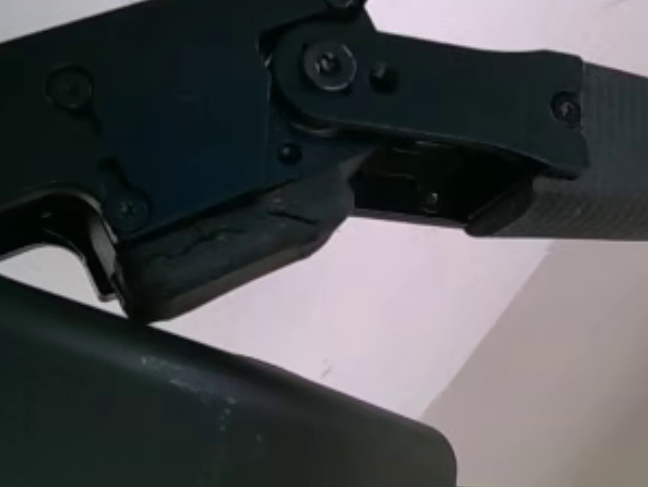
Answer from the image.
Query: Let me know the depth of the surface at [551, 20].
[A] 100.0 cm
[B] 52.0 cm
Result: B
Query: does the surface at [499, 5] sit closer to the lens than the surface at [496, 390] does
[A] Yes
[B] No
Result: A
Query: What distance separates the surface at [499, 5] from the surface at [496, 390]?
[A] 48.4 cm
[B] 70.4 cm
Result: A
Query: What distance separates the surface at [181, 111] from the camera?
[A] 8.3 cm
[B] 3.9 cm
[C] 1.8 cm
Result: A
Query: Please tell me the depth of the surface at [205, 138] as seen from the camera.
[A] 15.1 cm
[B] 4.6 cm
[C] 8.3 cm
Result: C
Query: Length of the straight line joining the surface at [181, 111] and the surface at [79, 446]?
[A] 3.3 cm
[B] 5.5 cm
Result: A
